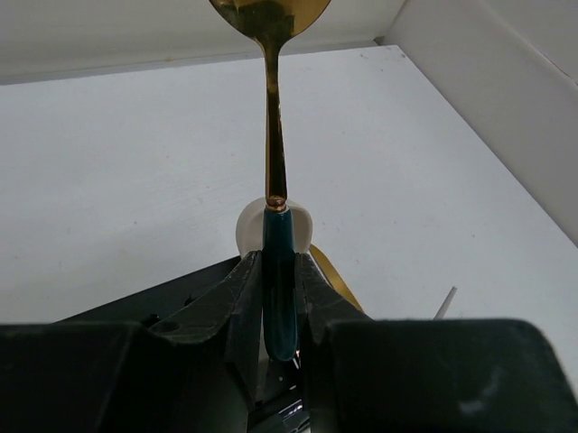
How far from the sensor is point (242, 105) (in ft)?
1.568

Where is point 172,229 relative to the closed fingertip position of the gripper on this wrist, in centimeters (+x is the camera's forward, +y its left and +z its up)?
(21.0, 11.5, 0.8)

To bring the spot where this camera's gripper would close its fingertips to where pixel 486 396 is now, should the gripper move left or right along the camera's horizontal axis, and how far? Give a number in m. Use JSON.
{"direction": "right", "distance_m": 0.022}

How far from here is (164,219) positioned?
1.188 feet

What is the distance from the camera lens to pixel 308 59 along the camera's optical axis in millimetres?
578

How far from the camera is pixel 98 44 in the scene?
43.8cm

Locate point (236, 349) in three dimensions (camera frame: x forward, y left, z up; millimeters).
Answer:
(75, 12, -27)

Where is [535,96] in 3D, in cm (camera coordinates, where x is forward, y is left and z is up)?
(53.2, -37.1, 19.0)

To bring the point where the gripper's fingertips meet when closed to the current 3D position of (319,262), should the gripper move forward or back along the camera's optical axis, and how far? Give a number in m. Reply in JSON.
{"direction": "forward", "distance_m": 0.240}

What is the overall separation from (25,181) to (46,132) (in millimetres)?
65

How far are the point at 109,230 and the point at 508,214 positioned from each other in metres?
0.540

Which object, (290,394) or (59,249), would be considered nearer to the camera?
(290,394)

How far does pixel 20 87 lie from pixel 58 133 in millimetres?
75

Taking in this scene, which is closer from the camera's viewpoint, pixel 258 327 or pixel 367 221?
pixel 258 327

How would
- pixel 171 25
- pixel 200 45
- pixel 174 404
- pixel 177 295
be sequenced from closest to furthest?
pixel 174 404 → pixel 177 295 → pixel 171 25 → pixel 200 45

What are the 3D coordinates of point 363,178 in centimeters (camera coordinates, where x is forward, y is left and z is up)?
(47.8, -9.7, 5.9)

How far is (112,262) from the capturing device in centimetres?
32.5

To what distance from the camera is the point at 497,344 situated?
0.105 feet

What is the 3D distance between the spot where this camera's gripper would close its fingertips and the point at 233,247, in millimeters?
226

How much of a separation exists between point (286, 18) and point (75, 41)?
438 millimetres

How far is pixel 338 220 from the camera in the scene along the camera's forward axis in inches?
16.86

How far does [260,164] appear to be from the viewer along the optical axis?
17.17 inches

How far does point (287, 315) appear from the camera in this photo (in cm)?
14.3

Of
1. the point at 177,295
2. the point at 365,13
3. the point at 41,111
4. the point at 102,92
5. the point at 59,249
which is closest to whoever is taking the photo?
the point at 177,295

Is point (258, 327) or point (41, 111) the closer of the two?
point (258, 327)

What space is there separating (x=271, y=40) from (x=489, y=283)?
45.1cm

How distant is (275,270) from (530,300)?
0.460 m
